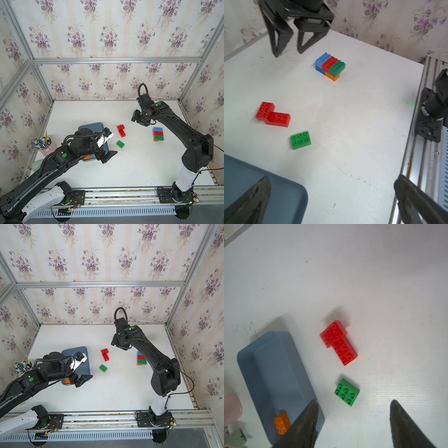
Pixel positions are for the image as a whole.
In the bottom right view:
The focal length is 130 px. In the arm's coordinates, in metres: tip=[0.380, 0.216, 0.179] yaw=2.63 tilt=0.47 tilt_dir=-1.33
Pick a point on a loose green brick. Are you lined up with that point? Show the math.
Loose green brick: at (347, 391)
Where the gripper would land: (380, 351)
Error right in the picture: about -0.065 m
Error up in the picture: about -0.085 m
Picture right, in the arm's axes = (cos(yaw), sin(yaw)) = (cos(2.63), sin(2.63)) = (-0.872, 0.490)
Picture up, in the arm's axes = (-sin(yaw), cos(yaw)) = (-0.490, -0.872)
Move = error right * picture right + error up * picture up = -0.065 * (-0.872, 0.490) + (-0.085) * (-0.490, -0.872) = (0.098, 0.042) m
Target = tip + move = (0.380, 0.216) + (0.098, 0.042) = (0.478, 0.258) m
Distance to move = sqrt(0.098^2 + 0.042^2) = 0.107 m
Lined up (within 0.02 m)? 0.107 >= 0.02, so no
